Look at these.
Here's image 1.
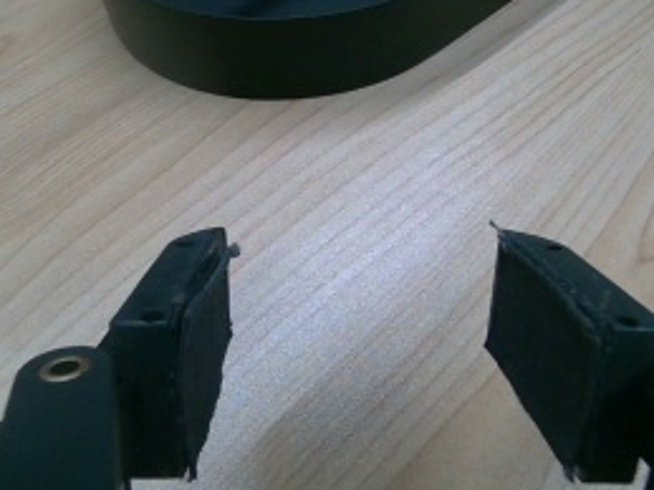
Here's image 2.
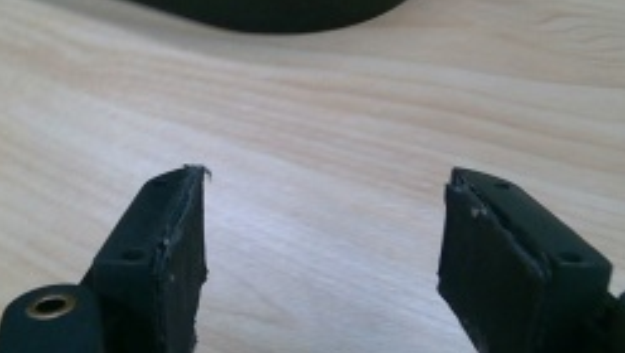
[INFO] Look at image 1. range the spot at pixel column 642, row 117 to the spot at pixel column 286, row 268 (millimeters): 123
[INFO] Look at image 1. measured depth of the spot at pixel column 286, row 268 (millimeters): 147
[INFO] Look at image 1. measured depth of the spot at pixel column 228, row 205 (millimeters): 160
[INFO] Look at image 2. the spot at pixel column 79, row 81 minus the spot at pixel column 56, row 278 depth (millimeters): 43
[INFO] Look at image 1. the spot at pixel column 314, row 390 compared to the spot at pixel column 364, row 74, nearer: spot at pixel column 314, row 390
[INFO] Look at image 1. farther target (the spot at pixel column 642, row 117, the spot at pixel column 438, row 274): spot at pixel column 642, row 117
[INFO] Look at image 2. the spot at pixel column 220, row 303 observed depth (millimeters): 146
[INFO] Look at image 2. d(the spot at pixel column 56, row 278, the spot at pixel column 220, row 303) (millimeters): 47
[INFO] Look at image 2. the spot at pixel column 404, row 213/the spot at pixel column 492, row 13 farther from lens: spot at pixel column 492, row 13
